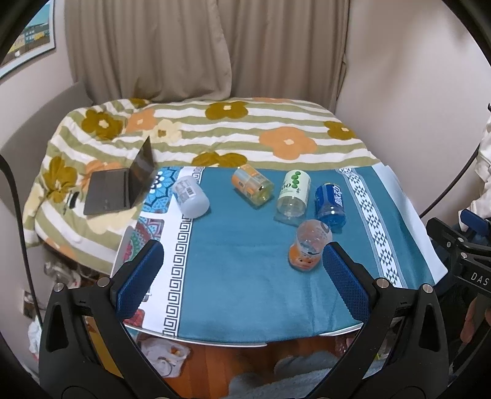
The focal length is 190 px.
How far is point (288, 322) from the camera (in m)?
0.246
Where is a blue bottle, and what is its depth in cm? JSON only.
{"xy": [330, 208], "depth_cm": 34.0}
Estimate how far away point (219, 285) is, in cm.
29.3
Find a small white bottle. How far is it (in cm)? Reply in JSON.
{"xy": [193, 201], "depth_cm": 35.2}
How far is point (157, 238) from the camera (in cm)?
34.7
